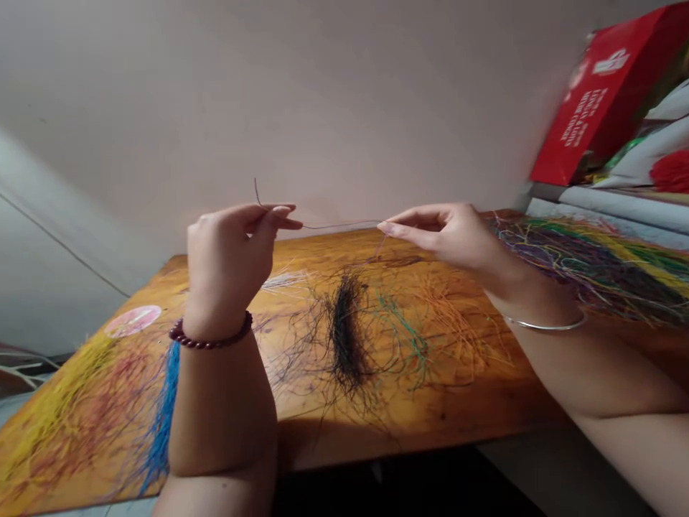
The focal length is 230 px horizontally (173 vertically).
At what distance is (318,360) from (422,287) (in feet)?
0.919

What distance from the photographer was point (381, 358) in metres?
0.352

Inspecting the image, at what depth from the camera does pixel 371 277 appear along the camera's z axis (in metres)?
0.547

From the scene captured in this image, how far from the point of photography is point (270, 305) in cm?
49.3

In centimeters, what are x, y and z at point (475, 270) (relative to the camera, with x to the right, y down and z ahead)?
(11.4, 1.4, 20.3)

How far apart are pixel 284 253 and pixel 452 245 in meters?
0.562

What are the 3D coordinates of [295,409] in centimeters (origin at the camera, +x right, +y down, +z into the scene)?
(-6.6, 27.0, 29.8)

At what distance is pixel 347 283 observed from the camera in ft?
1.701

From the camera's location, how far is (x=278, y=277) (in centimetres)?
57.5

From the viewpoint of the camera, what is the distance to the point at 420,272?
1.734 ft

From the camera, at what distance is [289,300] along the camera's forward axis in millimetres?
500

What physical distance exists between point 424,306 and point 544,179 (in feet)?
2.320

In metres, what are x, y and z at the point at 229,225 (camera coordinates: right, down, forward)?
(-0.086, -0.032, 0.166)

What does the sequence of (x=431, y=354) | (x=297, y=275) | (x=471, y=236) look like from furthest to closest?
(x=297, y=275) → (x=431, y=354) → (x=471, y=236)

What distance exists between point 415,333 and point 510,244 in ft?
1.087

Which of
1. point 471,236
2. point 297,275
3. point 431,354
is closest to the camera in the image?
point 471,236

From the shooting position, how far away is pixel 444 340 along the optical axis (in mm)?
370

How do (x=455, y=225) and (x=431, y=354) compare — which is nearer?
(x=455, y=225)

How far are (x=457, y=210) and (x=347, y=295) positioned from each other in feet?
1.080

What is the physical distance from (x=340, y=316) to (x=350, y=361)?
4.05 inches

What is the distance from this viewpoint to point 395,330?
1.304ft

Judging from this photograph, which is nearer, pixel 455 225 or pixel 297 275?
pixel 455 225
